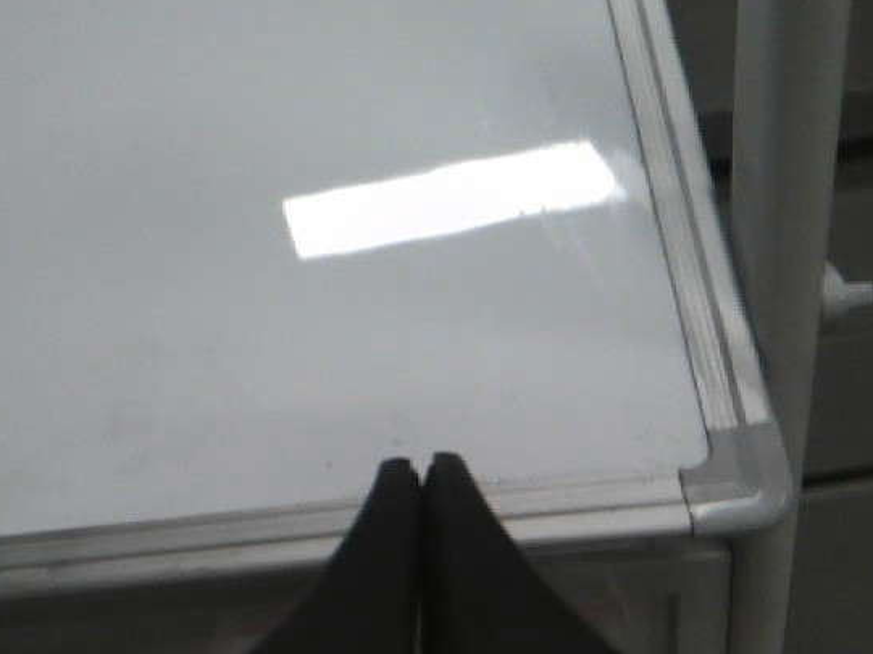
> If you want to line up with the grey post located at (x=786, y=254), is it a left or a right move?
right
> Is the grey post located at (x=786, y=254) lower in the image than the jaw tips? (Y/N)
N
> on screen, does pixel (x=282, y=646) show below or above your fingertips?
below
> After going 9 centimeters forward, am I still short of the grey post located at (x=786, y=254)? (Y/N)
Y
